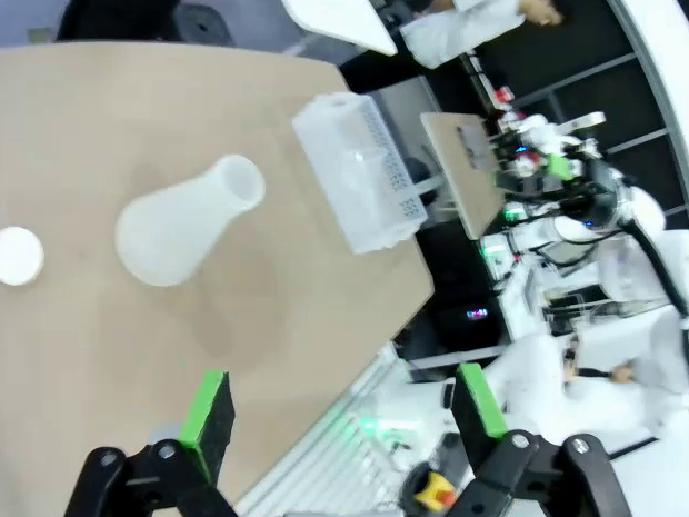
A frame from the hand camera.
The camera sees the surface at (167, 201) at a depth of 34.1 cm.
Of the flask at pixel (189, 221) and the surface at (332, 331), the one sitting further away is the surface at (332, 331).
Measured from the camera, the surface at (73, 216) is 34.1 cm away.
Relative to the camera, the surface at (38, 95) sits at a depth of 32.5 cm.
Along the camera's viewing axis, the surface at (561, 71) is 366.8 cm out.
